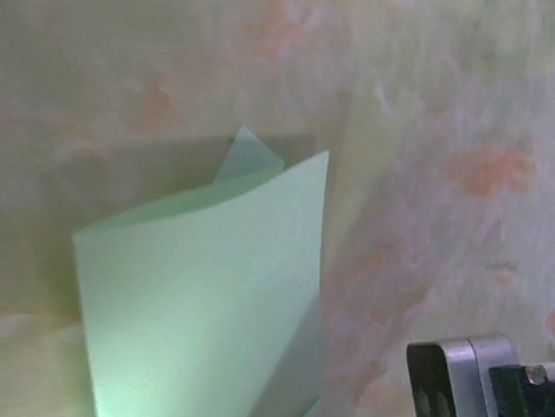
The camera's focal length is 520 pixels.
The surface at x=148, y=164 is how far from the surface at x=511, y=128, in cm? Number only. 27.9
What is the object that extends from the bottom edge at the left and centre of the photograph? A folded piece of pale green paper
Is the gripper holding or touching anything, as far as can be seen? The visible part of the gripper does not appear to be holding or touching anything.
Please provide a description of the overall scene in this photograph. A pale green, paper-like item with a folded or curved upper edge occupies the lower left and centre of the view, with a pointed piece protruding behind it. The background is a mottled surface in beige and grey tones with reddish-orange patches, on which shadows are cast. Part of a silver and black mechanical device is visible in the lower right corner.
Is the sheet at x=202, y=316 in front of the surface at x=21, y=221, as seen from the camera? Yes or no? no
